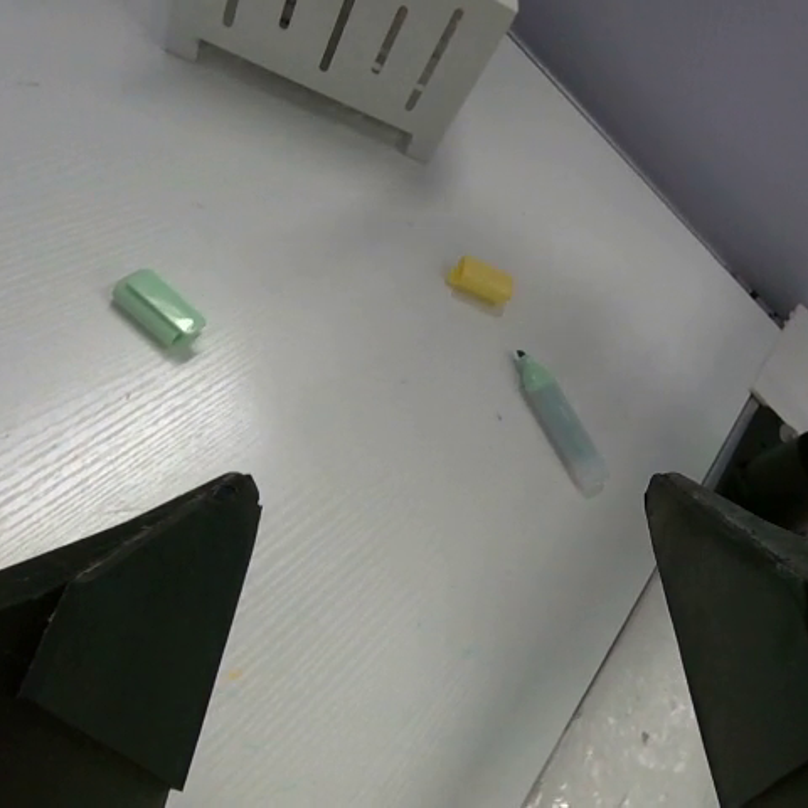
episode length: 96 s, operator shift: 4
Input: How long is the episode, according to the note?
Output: 96 seconds
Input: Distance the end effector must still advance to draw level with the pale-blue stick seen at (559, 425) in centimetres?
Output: I'd say 18.2 cm.
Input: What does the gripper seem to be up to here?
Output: It seems to be getting ready to pick up the marker or one of the caps on the table, though nothing is being held yet.
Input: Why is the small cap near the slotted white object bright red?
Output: It isn't red; the small cap nearest the slotted white object is yellow.
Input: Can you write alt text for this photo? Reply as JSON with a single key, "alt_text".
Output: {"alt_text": "Two dark gripper fingers above a white tabletop with an uncapped marker, a green cap, a yellow cap and a slotted white object."}
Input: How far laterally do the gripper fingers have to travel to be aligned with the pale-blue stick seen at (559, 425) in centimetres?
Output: For the pale-blue stick seen at (559, 425): 6.1 cm to the right.
